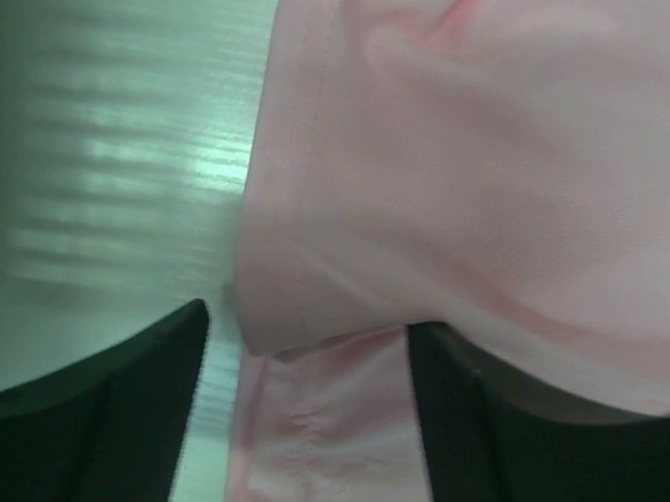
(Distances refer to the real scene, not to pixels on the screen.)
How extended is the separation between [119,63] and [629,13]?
154mm

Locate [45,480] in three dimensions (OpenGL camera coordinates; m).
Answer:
(-0.037, -0.029, -0.061)

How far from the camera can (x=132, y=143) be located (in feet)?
0.500

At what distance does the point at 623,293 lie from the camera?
6.17 inches

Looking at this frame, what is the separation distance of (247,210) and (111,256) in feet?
0.163

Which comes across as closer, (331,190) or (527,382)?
(527,382)

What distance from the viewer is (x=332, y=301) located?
152 millimetres

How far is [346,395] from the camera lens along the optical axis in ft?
0.531

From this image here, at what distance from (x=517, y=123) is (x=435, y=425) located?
0.093 m

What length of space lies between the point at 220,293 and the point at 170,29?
8.4 cm

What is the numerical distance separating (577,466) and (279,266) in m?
0.110

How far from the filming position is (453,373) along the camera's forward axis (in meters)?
0.094

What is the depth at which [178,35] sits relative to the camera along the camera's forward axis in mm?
146

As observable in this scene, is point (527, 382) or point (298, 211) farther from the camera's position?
point (298, 211)

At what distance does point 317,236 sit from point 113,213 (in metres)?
0.067

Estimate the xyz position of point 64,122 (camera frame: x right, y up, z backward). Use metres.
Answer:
(-0.085, 0.041, -0.151)

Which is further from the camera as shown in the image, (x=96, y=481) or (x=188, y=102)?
(x=188, y=102)

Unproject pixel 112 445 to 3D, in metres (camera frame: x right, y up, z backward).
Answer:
(-0.037, -0.032, -0.079)

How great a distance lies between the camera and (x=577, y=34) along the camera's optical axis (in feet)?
0.477

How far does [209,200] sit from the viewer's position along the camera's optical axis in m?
0.156

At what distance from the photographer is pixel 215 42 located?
147mm
